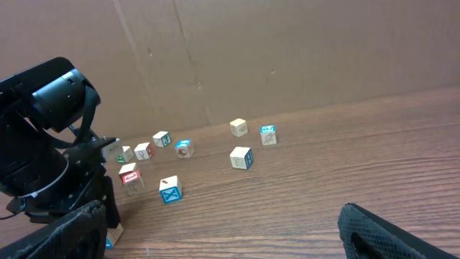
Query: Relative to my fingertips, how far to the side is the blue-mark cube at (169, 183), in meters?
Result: 0.101 meters to the left
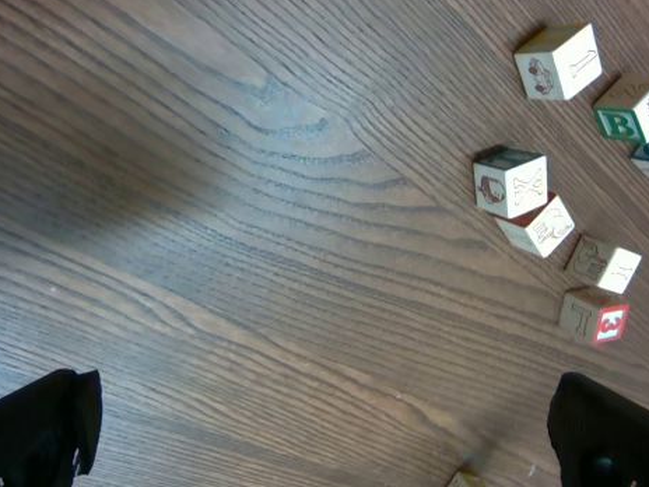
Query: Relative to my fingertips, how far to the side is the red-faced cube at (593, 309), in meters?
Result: 0.209 meters to the right
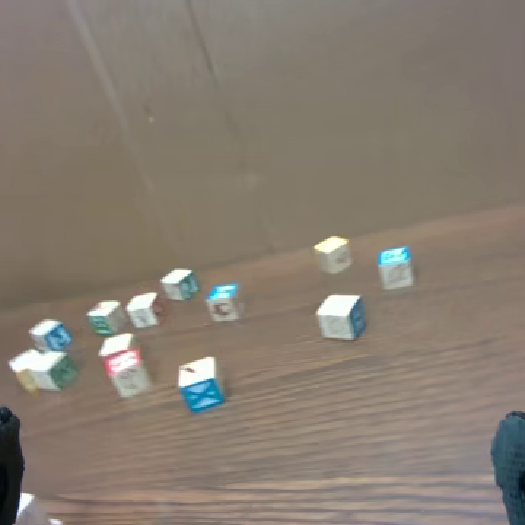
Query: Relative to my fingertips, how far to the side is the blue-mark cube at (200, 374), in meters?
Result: 0.060 meters to the left
